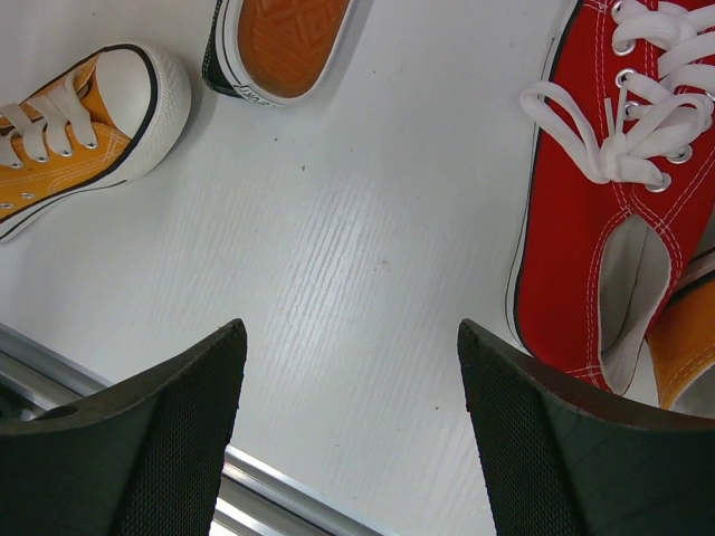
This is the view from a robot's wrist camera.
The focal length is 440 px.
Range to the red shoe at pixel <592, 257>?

20.7 cm

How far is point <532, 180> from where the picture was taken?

22.7 cm

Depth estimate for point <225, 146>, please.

30.4 cm

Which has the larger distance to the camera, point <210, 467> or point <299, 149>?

Point <299, 149>

